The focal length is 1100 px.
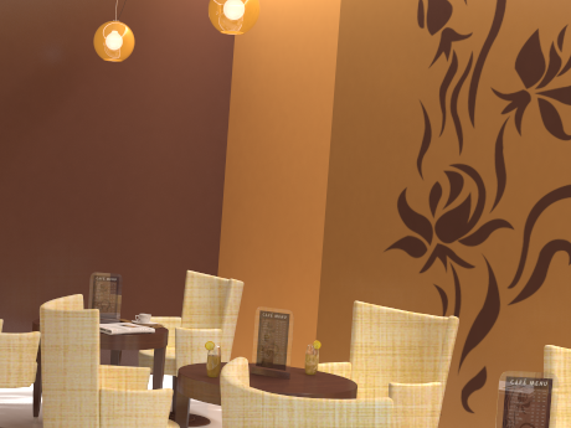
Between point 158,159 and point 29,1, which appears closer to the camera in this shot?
point 29,1

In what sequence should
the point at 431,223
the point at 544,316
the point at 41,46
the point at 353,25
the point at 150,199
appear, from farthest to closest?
the point at 150,199 → the point at 41,46 → the point at 353,25 → the point at 431,223 → the point at 544,316

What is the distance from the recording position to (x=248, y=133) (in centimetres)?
880

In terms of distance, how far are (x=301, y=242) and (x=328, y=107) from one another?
3.27 ft

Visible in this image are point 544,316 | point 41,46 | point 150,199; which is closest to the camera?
point 544,316

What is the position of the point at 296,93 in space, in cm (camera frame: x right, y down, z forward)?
(7, -89, 823)

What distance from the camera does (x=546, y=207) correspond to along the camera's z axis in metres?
6.03

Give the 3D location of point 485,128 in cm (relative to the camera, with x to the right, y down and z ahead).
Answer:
(113, -49, 647)

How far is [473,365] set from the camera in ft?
21.1

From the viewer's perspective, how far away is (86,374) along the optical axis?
4666mm

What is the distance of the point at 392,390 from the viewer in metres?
5.54

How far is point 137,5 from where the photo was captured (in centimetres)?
861

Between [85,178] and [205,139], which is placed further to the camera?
[205,139]

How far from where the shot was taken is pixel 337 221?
7.68m

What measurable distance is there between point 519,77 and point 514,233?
86cm

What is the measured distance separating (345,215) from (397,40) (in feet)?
4.02

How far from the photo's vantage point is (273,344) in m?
5.41

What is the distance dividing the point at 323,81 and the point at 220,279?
1592 mm

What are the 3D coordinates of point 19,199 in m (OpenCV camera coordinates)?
(-2.00, -0.11, 8.12)

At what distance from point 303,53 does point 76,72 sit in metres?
1.74

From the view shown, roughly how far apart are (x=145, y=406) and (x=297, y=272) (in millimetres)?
3446

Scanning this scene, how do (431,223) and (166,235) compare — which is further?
(166,235)

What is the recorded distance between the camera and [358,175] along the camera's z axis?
295 inches
